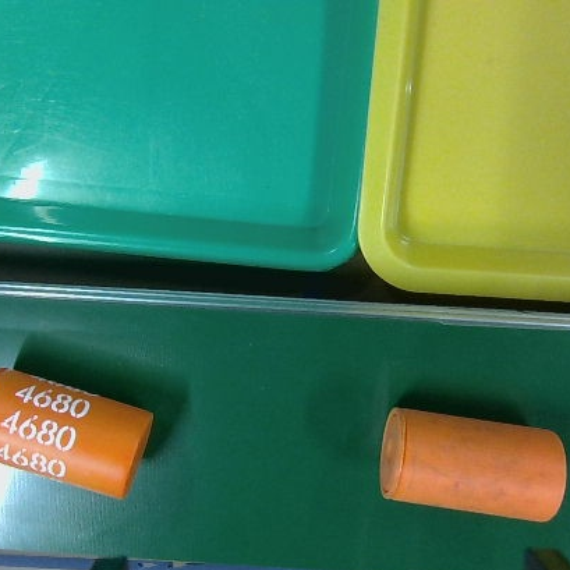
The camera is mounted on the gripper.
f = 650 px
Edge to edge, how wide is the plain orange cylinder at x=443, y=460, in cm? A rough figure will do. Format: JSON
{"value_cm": 4}
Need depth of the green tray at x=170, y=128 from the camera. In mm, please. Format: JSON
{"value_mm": 365}
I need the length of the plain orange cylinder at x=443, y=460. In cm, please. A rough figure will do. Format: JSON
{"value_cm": 9}
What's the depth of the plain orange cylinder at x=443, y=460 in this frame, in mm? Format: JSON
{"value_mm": 312}
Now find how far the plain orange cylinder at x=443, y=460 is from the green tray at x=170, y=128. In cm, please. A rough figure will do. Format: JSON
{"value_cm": 23}
